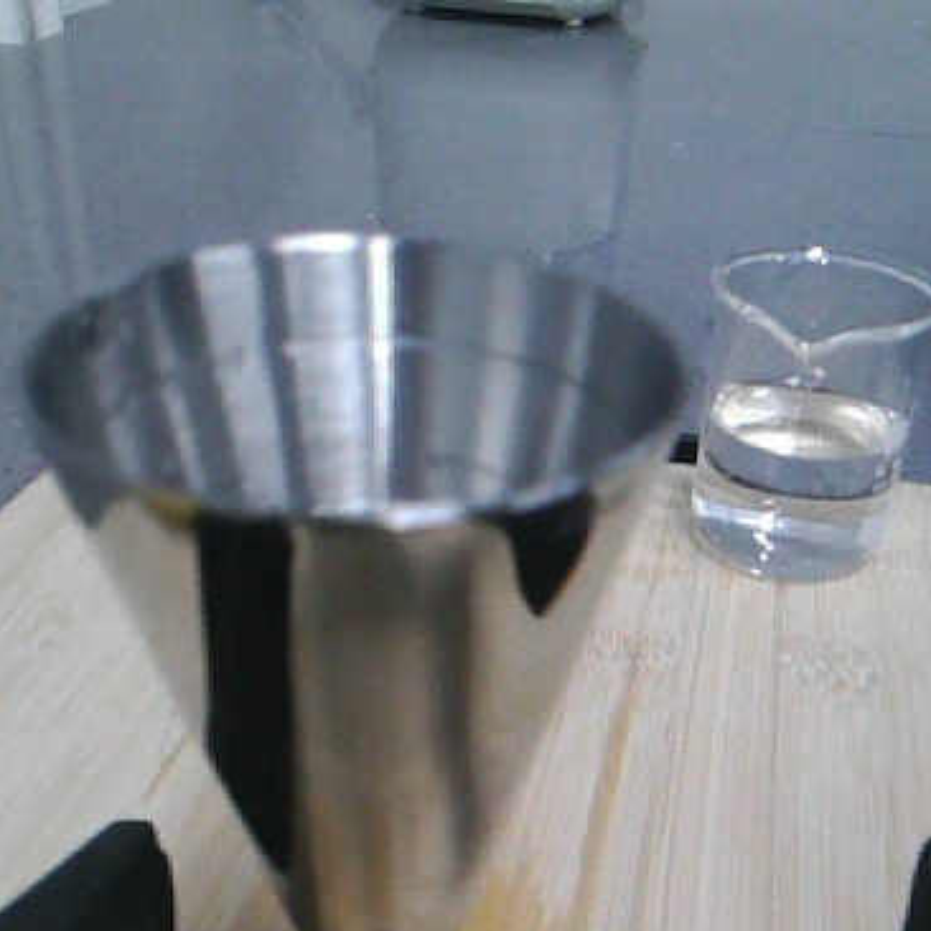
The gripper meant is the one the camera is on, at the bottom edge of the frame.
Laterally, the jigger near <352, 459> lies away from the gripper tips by 16 mm left.
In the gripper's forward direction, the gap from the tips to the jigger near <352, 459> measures 6 mm.
